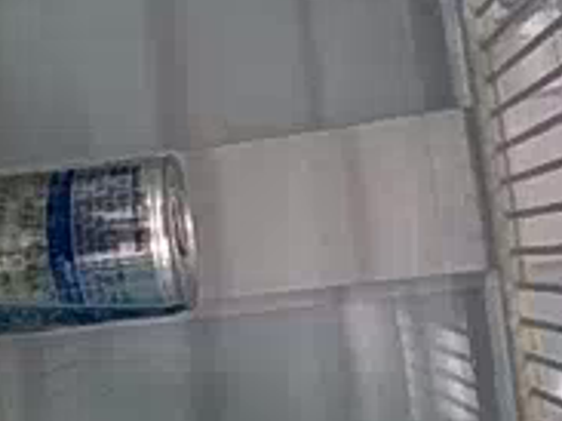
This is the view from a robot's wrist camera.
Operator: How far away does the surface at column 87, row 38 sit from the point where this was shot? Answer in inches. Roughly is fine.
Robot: ~15 in
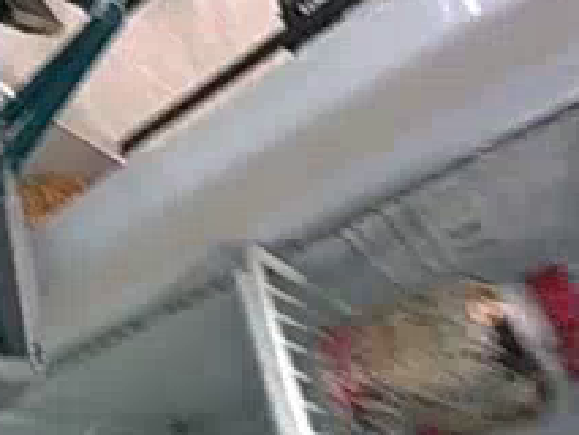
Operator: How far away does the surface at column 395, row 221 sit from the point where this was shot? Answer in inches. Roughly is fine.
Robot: ~15 in
